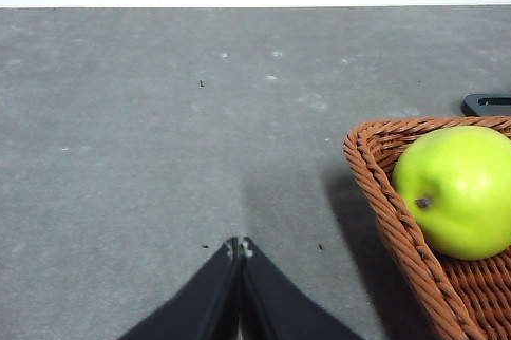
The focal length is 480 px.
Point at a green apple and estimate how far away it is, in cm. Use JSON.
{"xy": [465, 182], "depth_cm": 24.1}
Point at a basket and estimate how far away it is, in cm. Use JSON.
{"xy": [507, 299], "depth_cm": 25.9}
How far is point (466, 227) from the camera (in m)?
0.243
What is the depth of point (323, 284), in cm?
28.1
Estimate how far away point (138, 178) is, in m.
0.365
